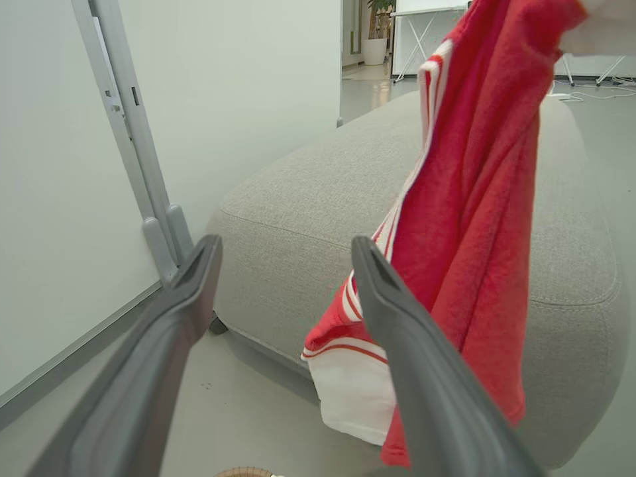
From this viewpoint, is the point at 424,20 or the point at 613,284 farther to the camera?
the point at 424,20

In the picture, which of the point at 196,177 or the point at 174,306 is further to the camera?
the point at 196,177

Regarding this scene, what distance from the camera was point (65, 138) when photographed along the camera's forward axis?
1.578 ft

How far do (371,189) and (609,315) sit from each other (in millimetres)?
273

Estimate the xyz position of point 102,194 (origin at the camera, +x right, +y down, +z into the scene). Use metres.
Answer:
(-0.402, -0.082, 0.558)

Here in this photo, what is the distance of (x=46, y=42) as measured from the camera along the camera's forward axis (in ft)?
1.394

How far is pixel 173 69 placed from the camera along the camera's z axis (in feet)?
2.069

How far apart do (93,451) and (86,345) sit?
2.614 ft

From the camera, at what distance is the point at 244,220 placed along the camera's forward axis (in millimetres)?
467

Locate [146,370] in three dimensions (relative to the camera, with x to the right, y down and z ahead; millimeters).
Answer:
(-32, 25, 59)

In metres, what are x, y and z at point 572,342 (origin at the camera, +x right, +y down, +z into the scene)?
(0.227, 0.093, 0.313)

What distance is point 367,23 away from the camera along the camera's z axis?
178.59 inches

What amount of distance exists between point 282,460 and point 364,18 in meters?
5.349

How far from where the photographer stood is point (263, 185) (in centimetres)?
50.8

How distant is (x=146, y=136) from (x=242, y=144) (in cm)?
30.4

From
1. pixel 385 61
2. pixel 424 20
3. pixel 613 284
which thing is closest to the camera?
pixel 613 284

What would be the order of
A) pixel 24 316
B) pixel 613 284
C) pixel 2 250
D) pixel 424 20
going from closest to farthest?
pixel 613 284 < pixel 2 250 < pixel 24 316 < pixel 424 20

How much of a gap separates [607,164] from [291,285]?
1763 mm

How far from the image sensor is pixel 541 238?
0.361m

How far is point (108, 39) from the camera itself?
50.7 cm

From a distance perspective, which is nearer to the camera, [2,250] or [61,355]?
[2,250]

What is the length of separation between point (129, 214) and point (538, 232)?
2.186 ft

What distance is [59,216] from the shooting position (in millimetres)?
499
